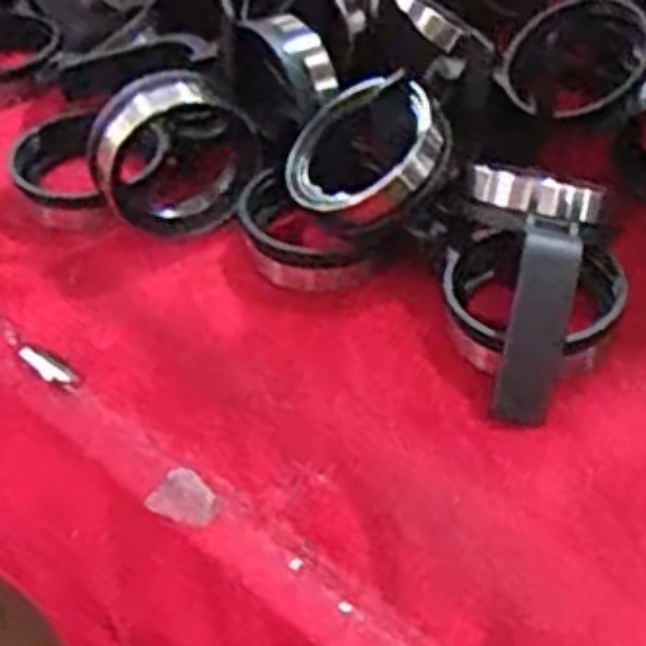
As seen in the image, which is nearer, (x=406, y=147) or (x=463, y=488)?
(x=463, y=488)

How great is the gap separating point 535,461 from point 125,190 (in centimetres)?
22.9

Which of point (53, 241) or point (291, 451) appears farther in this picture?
point (53, 241)

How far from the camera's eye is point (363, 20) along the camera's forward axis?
55.5cm

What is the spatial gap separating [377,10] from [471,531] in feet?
0.924

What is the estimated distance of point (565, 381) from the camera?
1.425ft

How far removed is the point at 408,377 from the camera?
1.465ft

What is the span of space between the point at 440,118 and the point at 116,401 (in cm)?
17.6

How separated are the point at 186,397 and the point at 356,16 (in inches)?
8.72

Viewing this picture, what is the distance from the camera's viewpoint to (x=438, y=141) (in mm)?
463

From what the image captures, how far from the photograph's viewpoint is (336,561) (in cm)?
38.3

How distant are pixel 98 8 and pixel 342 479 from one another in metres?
0.373

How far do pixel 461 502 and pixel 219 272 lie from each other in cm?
16.8

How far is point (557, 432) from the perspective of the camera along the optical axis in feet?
1.372

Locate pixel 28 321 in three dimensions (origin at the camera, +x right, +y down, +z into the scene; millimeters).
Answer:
(-125, -1, 488)

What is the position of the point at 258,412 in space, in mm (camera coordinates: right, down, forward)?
(-25, 35, 442)

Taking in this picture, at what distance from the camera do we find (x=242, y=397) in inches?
17.63

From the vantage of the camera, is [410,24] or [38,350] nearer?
[38,350]

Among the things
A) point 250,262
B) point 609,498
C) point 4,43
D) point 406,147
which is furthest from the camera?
point 4,43

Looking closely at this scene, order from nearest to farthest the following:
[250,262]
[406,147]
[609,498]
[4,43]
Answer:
[609,498], [406,147], [250,262], [4,43]

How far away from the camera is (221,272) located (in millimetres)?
505

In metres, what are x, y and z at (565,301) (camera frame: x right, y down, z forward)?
(0.090, -0.008, 0.411)

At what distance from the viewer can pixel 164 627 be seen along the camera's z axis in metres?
0.456
